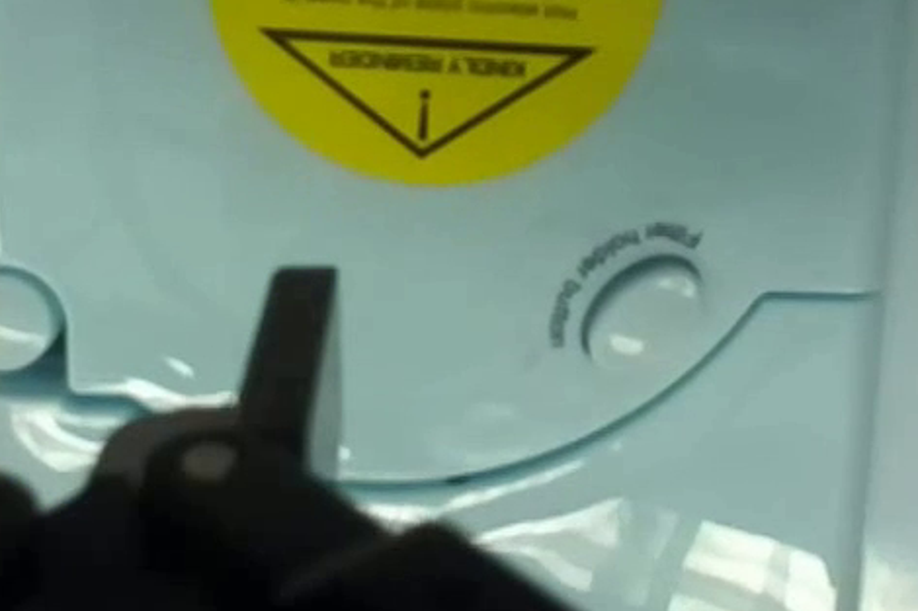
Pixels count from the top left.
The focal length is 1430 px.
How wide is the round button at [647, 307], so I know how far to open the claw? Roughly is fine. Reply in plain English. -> 17mm, roughly.
